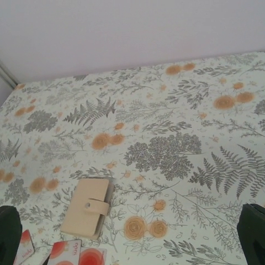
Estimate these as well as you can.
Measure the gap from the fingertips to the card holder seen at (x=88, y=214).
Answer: Approximately 13.8 inches
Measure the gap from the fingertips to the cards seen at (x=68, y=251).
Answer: Approximately 14.5 inches
